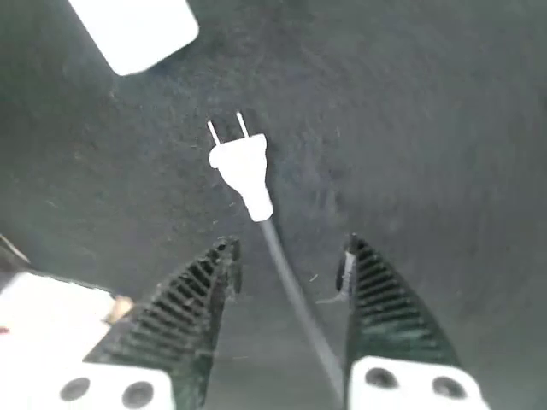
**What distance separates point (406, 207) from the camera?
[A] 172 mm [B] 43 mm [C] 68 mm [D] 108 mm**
[A]

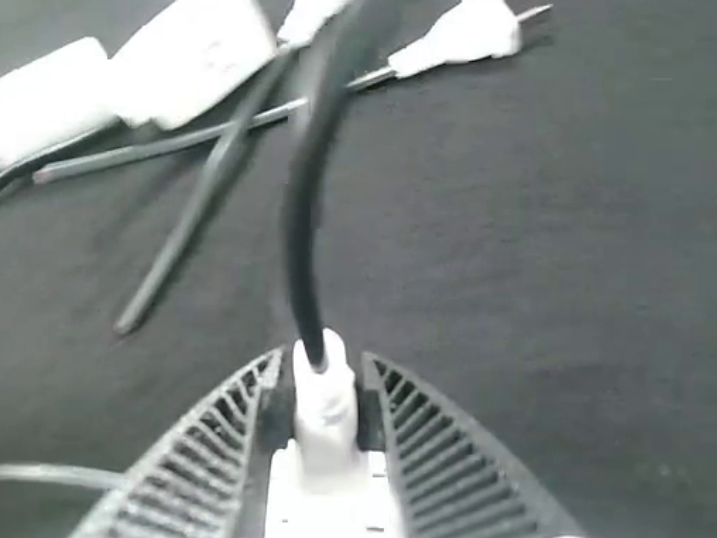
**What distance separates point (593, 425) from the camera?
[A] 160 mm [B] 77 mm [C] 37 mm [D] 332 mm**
[A]

